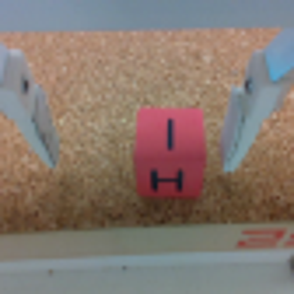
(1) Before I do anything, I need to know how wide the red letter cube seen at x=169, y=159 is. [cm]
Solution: 3.4
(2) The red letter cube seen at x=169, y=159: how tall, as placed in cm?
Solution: 3.6
